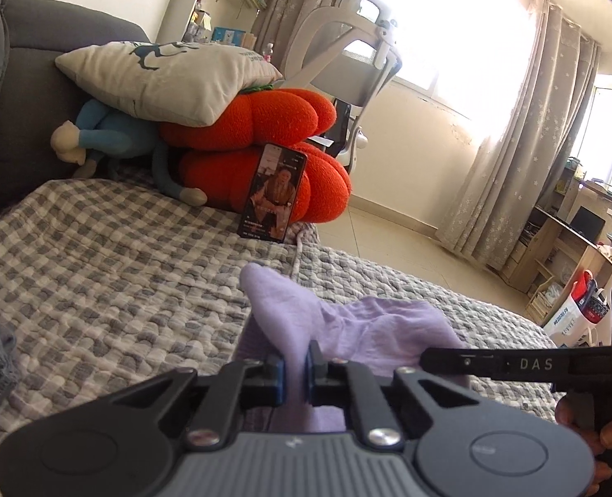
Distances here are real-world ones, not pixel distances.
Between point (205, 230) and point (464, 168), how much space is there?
2389mm

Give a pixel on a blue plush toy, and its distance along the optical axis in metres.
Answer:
(102, 140), 0.421 metres

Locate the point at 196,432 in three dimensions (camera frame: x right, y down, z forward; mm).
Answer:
(-24, 40, 56)

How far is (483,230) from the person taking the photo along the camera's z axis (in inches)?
87.23

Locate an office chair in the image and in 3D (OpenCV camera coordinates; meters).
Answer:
(354,65), at (0.180, -0.664, 0.967)

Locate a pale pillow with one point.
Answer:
(165, 75)

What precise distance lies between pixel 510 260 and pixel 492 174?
79.0 centimetres

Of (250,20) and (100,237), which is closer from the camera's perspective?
(100,237)

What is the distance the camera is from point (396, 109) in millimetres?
2124

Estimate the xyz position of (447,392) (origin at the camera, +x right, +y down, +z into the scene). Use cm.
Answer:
(4.1, 4.0, 7.5)

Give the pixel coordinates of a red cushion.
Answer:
[255, 149]

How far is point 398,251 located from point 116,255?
175.3cm

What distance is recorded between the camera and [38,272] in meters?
0.260

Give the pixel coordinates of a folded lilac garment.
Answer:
(362, 322)

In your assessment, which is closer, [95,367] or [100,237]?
[95,367]

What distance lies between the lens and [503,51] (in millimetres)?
1764

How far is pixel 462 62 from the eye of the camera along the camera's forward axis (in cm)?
189.0

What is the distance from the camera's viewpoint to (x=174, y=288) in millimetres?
323

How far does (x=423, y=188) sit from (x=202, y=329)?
7.814ft

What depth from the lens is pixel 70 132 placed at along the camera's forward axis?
1.208ft

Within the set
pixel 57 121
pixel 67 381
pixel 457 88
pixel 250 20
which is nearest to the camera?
pixel 67 381

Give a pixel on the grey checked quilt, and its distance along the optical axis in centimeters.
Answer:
(110, 281), 29.6 centimeters

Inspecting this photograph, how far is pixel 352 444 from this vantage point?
0.054 m
